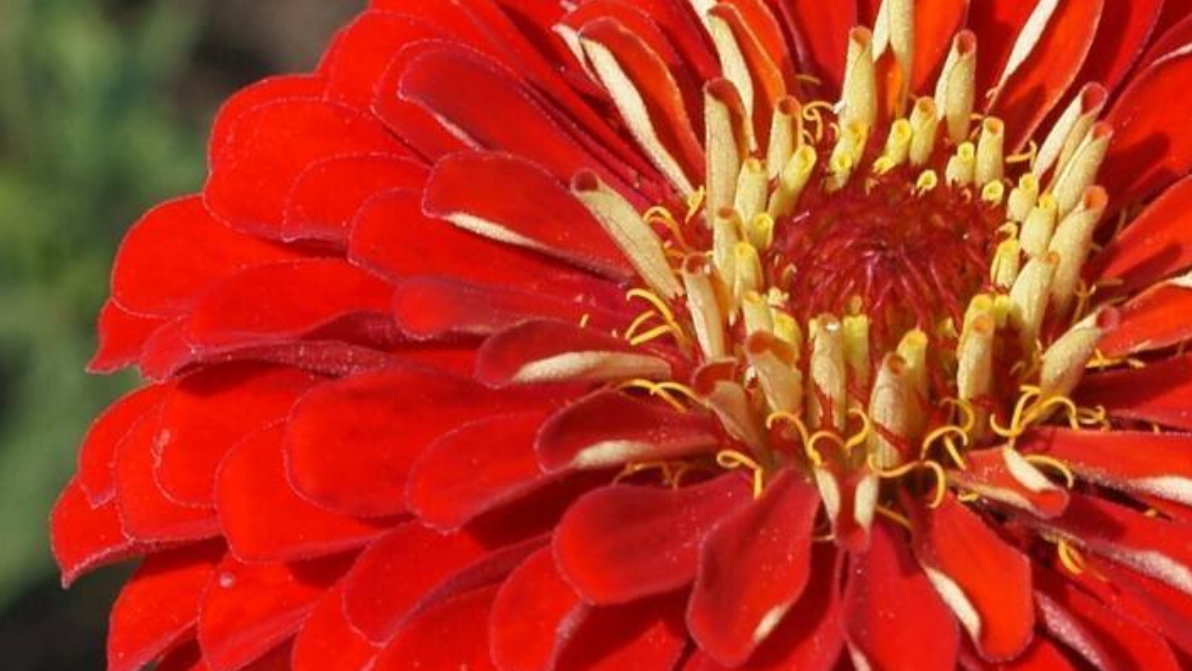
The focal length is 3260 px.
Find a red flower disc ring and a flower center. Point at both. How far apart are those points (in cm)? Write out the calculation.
Red flower disc ring: pixel (872, 527), depth: about 20.1 cm
Flower center: pixel (872, 260), depth: about 21.5 cm
Gap across the image: about 1.7 cm
Depth gap = 21.5 - 20.1 = 1.4 cm
Straight-line distance = sqrt(gap across the image^2 + depth gap^2) = sqrt(1.7^2 + 1.4^2) = 2.2 cm
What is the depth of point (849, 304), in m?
0.213
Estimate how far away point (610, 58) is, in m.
0.210
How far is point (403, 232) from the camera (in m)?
0.201
